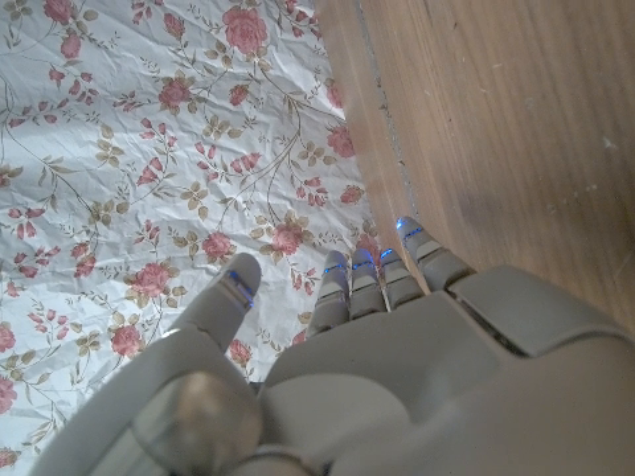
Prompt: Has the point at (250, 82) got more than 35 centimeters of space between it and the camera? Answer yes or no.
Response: Yes.

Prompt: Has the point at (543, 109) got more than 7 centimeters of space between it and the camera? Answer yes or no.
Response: Yes.

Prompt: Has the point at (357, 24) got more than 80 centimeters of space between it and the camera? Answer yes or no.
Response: No.

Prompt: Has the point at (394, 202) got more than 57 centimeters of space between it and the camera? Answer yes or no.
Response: No.

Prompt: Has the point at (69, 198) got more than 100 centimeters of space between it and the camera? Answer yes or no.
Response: No.

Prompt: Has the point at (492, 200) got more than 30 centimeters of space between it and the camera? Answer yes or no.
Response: No.

